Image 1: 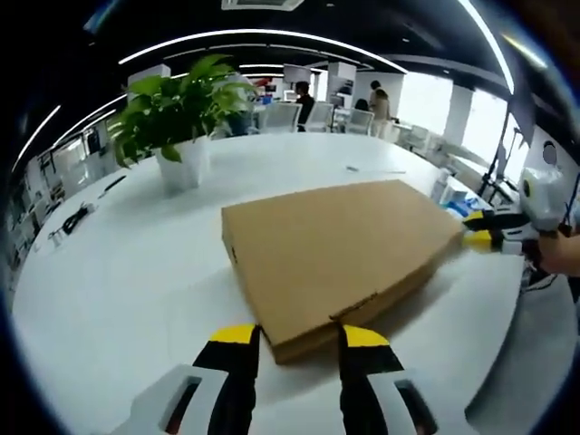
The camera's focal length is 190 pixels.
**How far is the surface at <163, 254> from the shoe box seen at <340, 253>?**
Around 28.1 cm

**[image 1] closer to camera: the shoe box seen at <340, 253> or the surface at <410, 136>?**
The shoe box seen at <340, 253>

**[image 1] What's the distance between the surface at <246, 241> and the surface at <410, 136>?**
Around 521.8 cm

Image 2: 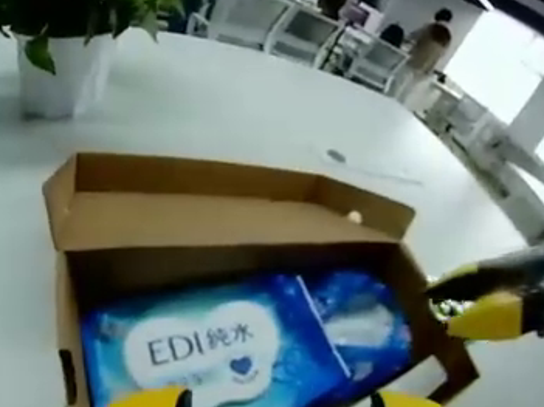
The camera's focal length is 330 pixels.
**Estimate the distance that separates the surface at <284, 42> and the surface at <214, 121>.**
Around 213.2 cm

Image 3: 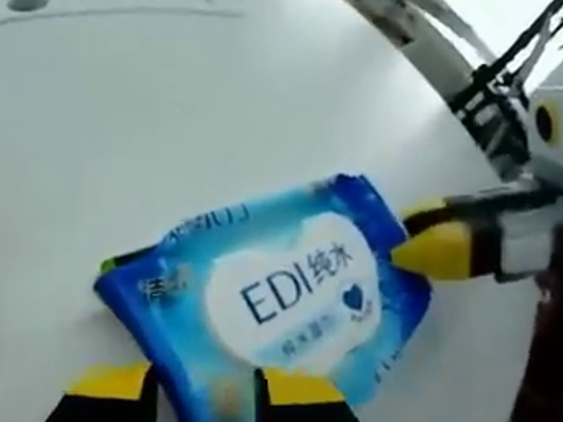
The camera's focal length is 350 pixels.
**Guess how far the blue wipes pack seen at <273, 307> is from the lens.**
Around 15.0 cm

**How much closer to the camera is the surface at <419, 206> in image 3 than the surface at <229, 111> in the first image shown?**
13.0 cm

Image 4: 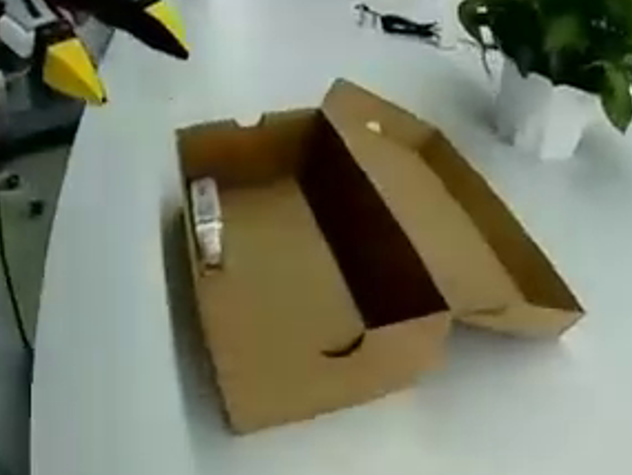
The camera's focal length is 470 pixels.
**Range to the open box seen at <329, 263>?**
Around 44.3 cm

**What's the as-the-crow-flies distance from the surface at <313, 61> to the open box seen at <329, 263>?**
Around 55.2 cm

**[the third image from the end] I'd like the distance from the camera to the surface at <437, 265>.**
Around 46.4 cm

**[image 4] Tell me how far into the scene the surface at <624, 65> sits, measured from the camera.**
Around 47.1 cm

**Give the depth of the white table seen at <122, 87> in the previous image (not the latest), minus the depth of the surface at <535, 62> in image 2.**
-332.7 cm

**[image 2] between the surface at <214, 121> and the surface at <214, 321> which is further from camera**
The surface at <214, 121>

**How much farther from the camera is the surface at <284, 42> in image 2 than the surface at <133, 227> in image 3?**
214.9 cm

